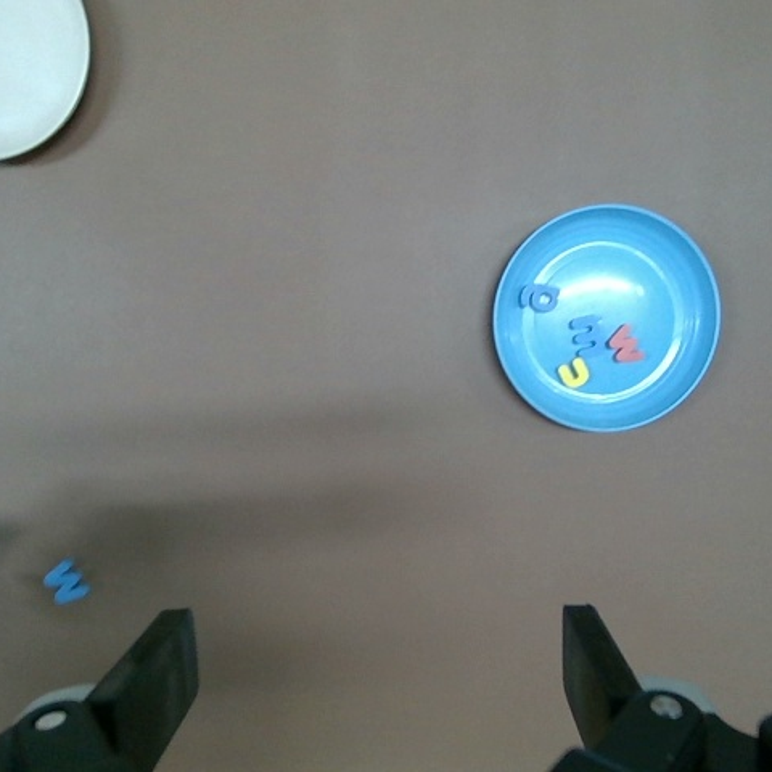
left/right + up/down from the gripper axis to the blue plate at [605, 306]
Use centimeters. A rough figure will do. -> 18 centimeters right, then 9 centimeters up.
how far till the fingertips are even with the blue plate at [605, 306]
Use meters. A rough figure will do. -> 0.40 meters.
